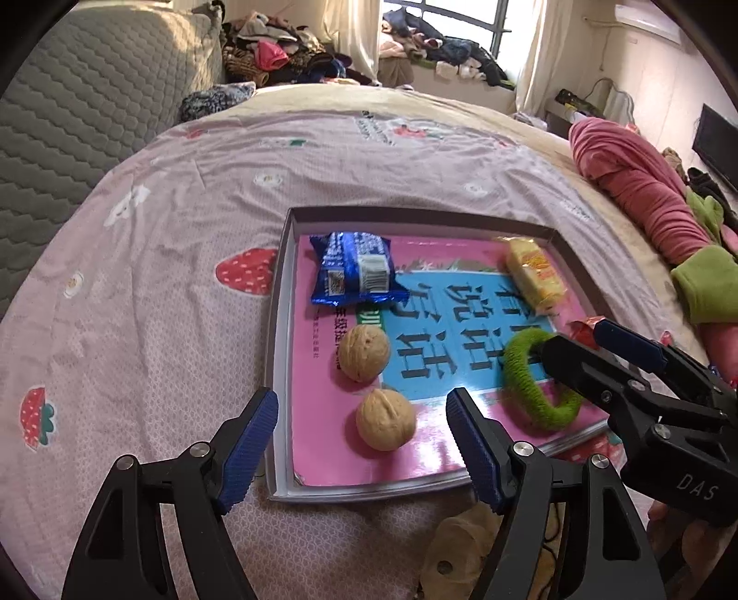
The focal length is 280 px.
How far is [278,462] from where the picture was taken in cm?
13.0

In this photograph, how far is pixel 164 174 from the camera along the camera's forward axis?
32.3cm

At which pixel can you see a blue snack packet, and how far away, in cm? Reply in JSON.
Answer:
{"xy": [353, 269], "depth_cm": 20.3}

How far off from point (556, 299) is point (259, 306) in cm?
25.4

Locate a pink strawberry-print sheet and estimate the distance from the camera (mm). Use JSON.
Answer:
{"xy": [138, 259], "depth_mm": 220}

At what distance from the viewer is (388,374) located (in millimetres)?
187

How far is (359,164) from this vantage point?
1.146ft

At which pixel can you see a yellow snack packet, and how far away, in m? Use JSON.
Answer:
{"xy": [534, 273], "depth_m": 0.228}

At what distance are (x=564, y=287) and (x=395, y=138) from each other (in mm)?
406

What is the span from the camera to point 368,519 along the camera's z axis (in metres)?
0.130

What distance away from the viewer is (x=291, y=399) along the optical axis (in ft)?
0.548

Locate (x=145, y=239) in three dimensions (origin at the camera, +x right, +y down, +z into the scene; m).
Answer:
(-0.241, -0.085, 0.237)

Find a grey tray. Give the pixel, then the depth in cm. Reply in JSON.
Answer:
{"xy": [280, 295], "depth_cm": 19.0}

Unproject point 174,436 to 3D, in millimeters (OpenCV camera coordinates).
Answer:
(-119, 75, 138)

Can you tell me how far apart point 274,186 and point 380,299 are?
0.673ft

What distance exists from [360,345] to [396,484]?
0.281 feet

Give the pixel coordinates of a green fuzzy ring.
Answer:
(534, 387)

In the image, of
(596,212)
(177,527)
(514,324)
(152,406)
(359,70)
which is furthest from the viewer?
(359,70)

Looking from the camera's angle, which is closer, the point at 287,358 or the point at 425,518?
the point at 425,518

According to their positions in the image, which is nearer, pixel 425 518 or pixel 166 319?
pixel 425 518

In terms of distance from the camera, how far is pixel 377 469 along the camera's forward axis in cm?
14.8

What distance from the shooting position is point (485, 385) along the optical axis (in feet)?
0.608
